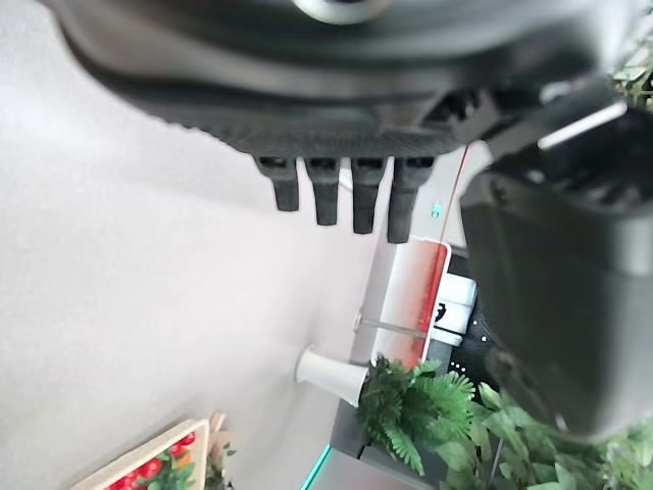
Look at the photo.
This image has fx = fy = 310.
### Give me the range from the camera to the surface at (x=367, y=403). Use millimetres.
1646 millimetres

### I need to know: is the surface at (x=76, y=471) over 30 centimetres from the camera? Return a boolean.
true

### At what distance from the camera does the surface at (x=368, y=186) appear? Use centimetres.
14.0 centimetres

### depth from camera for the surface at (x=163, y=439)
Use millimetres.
884 millimetres

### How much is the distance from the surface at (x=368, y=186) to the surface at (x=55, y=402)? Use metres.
0.897 metres

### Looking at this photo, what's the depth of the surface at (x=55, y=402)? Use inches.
26.2 inches

